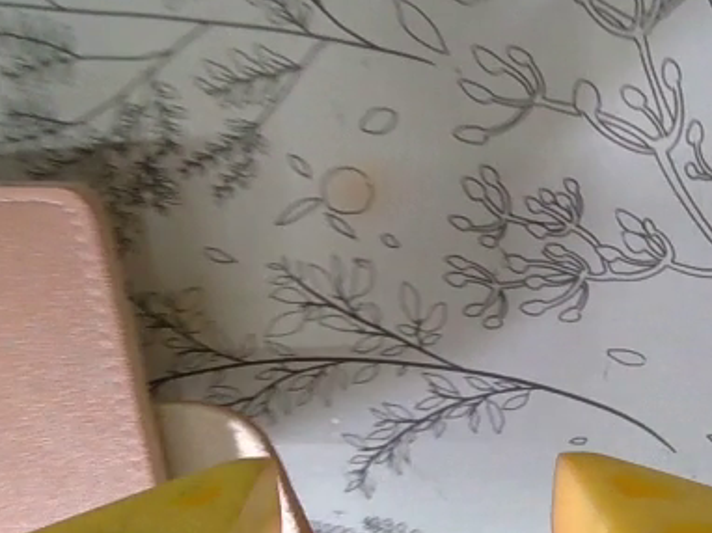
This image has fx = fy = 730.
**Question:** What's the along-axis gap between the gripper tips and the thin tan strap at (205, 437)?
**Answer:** The thin tan strap at (205, 437) is 1.7in ahead.

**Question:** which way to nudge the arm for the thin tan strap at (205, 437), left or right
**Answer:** My answer: left.

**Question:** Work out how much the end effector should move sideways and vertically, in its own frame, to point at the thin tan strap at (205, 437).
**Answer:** Shift 1.6in to the left and 1.2in down.

